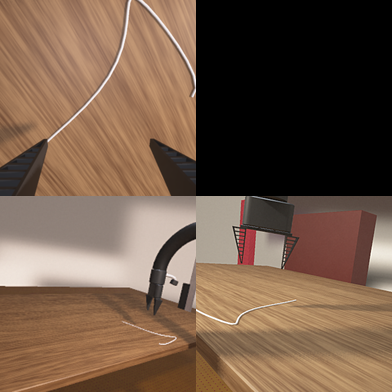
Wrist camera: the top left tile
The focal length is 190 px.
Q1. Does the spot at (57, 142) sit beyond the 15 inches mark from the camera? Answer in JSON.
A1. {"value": false}

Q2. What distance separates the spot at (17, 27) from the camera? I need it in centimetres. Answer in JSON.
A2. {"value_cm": 22.2}

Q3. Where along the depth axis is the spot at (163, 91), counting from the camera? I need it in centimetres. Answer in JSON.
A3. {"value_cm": 26.7}

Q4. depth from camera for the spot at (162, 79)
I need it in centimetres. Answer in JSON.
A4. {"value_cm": 26.2}

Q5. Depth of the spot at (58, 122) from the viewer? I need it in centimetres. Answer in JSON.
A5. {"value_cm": 26.5}

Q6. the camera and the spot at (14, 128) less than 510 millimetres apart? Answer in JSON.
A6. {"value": true}

